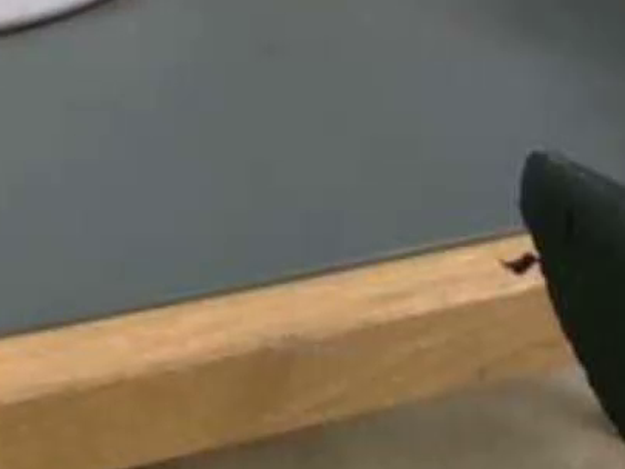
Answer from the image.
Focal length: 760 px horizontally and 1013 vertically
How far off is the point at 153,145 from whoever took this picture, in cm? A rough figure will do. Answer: 23 centimetres
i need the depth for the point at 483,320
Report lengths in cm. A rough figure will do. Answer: 20 centimetres
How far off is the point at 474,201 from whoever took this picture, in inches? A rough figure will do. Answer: 9 inches
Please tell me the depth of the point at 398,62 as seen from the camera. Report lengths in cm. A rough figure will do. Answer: 28 centimetres
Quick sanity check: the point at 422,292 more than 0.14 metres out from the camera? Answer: Yes
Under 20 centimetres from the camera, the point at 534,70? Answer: No
